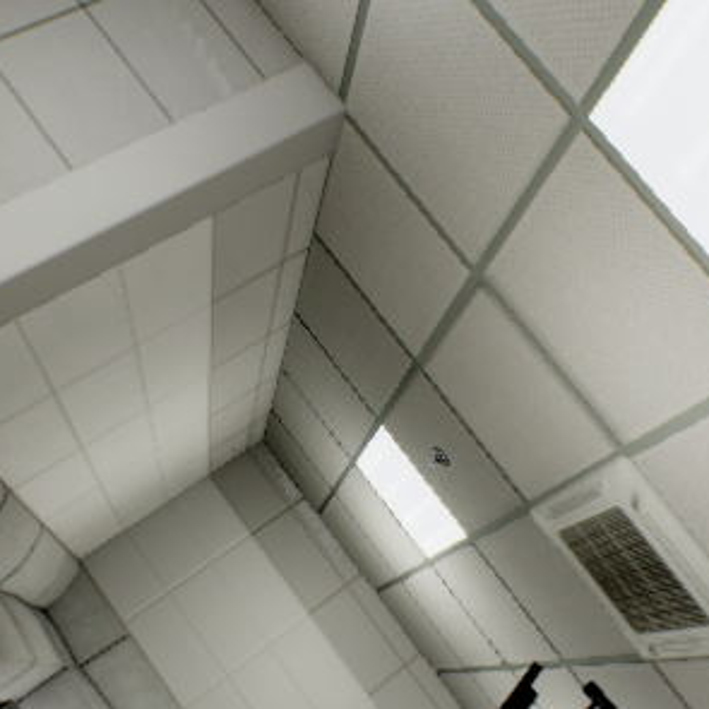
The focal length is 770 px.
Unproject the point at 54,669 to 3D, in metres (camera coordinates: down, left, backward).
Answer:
(2.49, 2.36, -5.81)

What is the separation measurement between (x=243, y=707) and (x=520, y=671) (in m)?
2.95

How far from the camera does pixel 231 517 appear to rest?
7.79 meters

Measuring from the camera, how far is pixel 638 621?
368cm

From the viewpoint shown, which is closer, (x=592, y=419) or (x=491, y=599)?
(x=592, y=419)

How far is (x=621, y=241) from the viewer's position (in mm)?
2660

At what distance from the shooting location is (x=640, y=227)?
2.56m

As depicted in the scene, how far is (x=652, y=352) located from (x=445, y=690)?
19.0 feet

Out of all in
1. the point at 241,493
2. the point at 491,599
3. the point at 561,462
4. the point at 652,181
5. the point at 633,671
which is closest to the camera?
the point at 652,181

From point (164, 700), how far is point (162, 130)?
213 inches

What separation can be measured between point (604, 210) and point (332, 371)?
3.03m

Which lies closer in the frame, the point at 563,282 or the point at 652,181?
the point at 652,181

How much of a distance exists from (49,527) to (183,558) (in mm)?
1888

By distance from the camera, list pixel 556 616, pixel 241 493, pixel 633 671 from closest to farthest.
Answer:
pixel 633 671, pixel 556 616, pixel 241 493

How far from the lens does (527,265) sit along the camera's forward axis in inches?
123

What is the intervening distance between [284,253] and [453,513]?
199 centimetres

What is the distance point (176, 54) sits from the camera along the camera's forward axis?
11.9ft

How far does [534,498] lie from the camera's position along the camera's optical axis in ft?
13.3

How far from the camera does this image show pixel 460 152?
3.13m

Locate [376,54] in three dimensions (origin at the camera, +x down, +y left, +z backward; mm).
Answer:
(-1184, -89, -3259)

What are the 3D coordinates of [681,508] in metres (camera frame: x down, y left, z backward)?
(0.64, -1.34, -3.08)

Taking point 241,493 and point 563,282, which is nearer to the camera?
point 563,282

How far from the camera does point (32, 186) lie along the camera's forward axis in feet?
10.6
